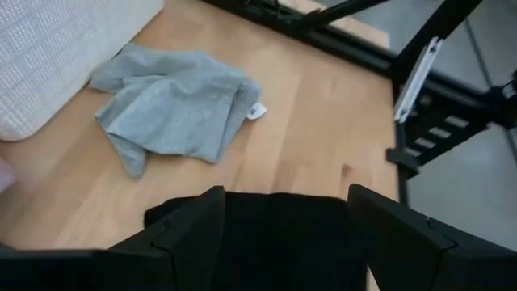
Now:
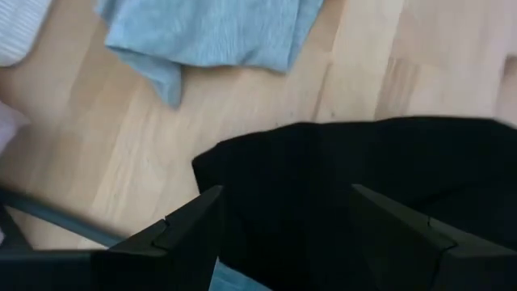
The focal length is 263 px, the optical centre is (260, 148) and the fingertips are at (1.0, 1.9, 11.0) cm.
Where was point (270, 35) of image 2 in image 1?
[207, 140]
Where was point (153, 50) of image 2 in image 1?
[134, 139]
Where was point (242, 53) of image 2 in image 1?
[189, 149]
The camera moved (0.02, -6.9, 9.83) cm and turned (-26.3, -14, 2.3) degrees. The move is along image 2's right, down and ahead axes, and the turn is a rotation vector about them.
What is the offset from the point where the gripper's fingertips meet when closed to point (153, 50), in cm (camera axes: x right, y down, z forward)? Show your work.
Same point in image 1: (134, 139)
Lens distortion: small
With the camera's turn undone = (134, 139) rotated by (26.3, 14, -2.3) degrees = (194, 17)
Parallax in x = 194 - 153 = 41 px
Pixels from centre = 194 - 260 = -66 px
Depth = (focal length × move right - pixels from centre × move ahead) / parallax = (263 × 0.02 - (-66) × 9.83) / 41 = (5.26 - (-648.78)) / 41 = 654.04 / 41 = 16.0 cm
Right of the camera = (x - centre x) × depth / focal length = (153 - 260) × 16.0 / 263 = -6.5 cm
Down from the camera = (y - centre y) × depth / focal length = (50 - 148) × 16.0 / 263 = -6.0 cm
From the fingertips = (right, down, depth) - fingertips = (-6.5, -6.0, 16.0) - (1.0, 1.9, 11.0) = (-7.5, -7.9, 5.0) cm
If I closed now, would that point be between the fingertips? no
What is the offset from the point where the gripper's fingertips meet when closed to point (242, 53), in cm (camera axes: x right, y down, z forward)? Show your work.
Same point in image 1: (189, 149)
Lens distortion: small
With the camera's turn undone = (189, 149) rotated by (26.3, 14, -2.3) degrees = (250, 23)
Parallax in y = 23 - 53 = -30 px
Pixels from centre = 23 - 148 = -125 px
Depth = (focal length × move down - pixels from centre × move ahead) / parallax = (263 × (-6.9) - (-125) × 9.83) / (-30) = (-1814.7 - (-1228.75)) / (-30) = -585.95 / (-30) = 19.5 cm
Right of the camera = (x - centre x) × depth / focal length = (242 - 260) × 19.5 / 263 = -1.3 cm
Down from the camera = (y - centre y) × depth / focal length = (53 - 148) × 19.5 / 263 = -7.0 cm
From the fingertips = (right, down, depth) - fingertips = (-1.3, -7.0, 19.5) - (1.0, 1.9, 11.0) = (-2.3, -8.9, 8.5) cm
If I closed now, would that point be between the fingertips? no
